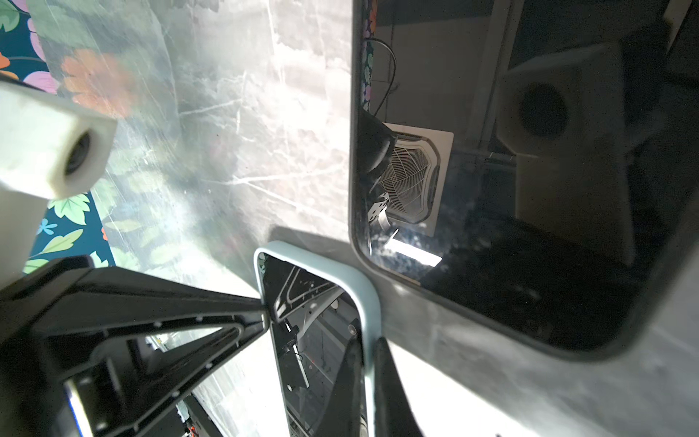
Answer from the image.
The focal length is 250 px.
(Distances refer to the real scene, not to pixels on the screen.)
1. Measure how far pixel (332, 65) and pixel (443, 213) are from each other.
Approximately 2.3 in
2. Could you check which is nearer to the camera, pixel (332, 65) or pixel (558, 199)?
Pixel (558, 199)
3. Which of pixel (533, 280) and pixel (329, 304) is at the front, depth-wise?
Pixel (533, 280)
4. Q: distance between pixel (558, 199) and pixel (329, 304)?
Approximately 3.5 in
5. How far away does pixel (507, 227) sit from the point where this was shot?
Approximately 2.5 in
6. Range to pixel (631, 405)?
Approximately 2.4 in
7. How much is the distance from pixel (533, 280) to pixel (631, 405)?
Approximately 1.4 in
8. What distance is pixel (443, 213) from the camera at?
Approximately 2.8 in
